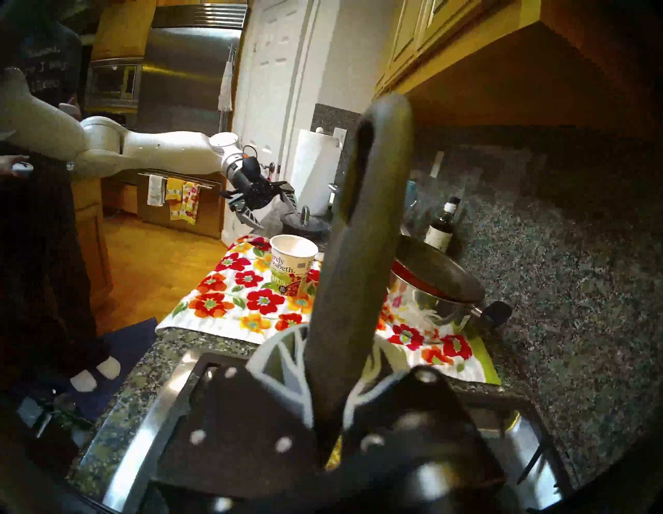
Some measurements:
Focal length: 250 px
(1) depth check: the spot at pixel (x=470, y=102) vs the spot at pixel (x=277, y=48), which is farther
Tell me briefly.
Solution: The spot at pixel (x=277, y=48).
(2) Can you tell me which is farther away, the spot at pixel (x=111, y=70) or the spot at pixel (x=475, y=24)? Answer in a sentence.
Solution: The spot at pixel (x=111, y=70) is further away.
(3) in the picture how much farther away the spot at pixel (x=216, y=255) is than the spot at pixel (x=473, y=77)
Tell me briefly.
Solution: Roughly 1.86 meters.
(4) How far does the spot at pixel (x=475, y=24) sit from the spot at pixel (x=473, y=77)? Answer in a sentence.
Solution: My estimate is 0.11 meters.
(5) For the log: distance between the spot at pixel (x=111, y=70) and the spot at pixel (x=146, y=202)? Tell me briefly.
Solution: Roughly 1.37 meters in a straight line.
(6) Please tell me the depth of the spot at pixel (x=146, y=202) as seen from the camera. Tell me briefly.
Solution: 2.33 meters from the camera.
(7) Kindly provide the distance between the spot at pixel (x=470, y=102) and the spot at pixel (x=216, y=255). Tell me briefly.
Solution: Around 2.20 meters.
